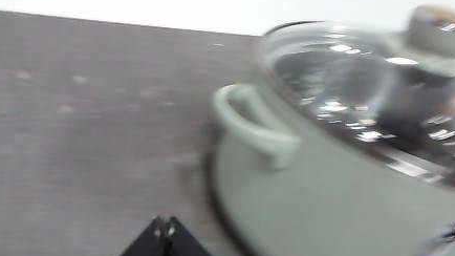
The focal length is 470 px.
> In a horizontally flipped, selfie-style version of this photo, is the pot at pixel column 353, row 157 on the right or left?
left
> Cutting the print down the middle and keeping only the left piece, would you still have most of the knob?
no
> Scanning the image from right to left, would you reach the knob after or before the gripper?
before
